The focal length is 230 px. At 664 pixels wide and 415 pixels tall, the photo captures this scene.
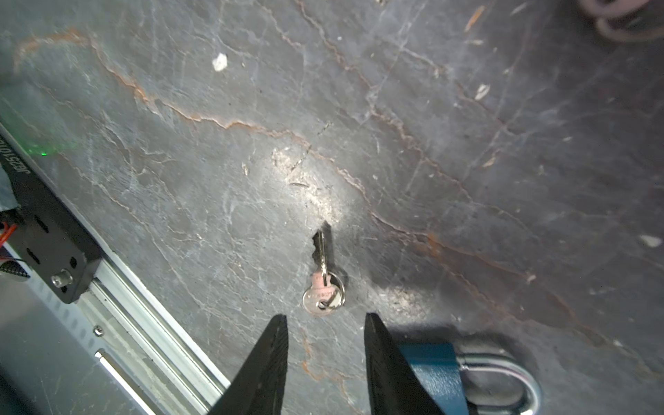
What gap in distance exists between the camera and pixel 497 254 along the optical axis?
0.09 meters

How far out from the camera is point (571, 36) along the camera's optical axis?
0.07 meters

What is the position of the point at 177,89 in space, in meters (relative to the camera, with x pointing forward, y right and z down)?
(0.112, -0.077, -0.055)

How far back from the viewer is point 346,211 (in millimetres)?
106

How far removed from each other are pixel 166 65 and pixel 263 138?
0.06 metres

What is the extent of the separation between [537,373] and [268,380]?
11.2cm

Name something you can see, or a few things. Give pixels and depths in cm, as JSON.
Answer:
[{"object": "small silver key", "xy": [321, 298], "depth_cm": 11.9}, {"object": "blue padlock", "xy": [431, 374], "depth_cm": 10.2}]

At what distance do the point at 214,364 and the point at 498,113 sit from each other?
0.21m

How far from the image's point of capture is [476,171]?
87 mm

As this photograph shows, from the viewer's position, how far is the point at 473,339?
0.11 metres

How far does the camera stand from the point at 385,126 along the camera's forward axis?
0.09 m

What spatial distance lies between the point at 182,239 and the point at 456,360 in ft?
0.51

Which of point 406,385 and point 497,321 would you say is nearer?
point 406,385

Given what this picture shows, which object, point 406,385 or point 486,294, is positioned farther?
point 486,294

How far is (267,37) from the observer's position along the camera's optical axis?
0.306 ft

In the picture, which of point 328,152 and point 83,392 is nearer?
point 328,152

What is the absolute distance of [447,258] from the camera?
9.9 cm

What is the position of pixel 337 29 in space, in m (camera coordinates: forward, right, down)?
(0.086, 0.002, -0.063)
